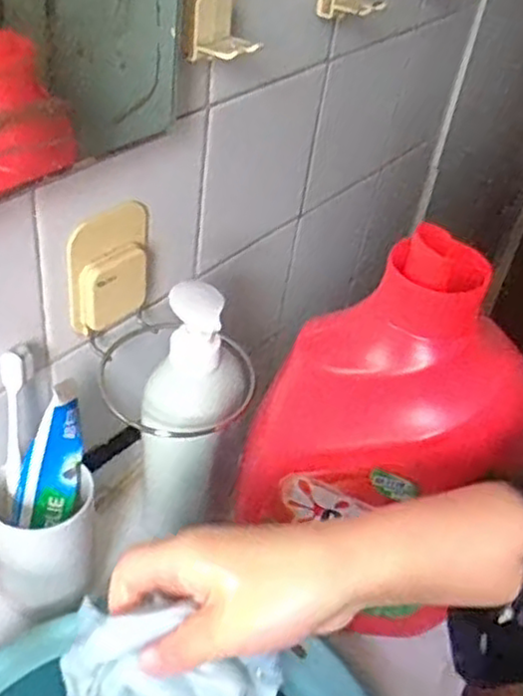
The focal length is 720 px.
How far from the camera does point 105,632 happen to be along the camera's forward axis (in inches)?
13.24

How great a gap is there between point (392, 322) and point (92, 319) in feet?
0.737

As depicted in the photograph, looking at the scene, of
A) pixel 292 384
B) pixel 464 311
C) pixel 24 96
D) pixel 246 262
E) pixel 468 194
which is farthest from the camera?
pixel 468 194

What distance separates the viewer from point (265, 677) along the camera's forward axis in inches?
13.67

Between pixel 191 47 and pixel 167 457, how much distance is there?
295 millimetres

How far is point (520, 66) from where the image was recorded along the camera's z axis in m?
0.915

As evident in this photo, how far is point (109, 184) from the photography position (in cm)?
53.5

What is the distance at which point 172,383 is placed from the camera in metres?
0.500

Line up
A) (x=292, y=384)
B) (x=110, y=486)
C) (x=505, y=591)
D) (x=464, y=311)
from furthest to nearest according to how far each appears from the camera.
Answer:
(x=110, y=486), (x=292, y=384), (x=464, y=311), (x=505, y=591)

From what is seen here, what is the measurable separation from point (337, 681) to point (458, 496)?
0.193m

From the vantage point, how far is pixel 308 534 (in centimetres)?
32.4

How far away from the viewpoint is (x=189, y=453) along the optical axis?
0.542m

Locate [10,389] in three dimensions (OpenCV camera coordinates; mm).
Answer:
(-166, 28, 465)

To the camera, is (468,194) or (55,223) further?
(468,194)

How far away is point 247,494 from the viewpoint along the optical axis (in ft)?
1.571

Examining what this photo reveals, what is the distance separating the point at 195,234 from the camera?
1.866ft

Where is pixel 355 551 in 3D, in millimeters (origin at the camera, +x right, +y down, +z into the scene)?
(39, 86, 315)

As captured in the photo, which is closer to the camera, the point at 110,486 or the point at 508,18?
the point at 110,486

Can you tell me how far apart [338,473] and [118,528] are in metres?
0.253

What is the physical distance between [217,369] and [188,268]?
11.9 centimetres

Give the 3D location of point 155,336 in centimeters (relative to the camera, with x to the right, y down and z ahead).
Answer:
(-8.2, -0.9, 54.7)

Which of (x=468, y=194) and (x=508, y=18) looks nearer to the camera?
(x=508, y=18)
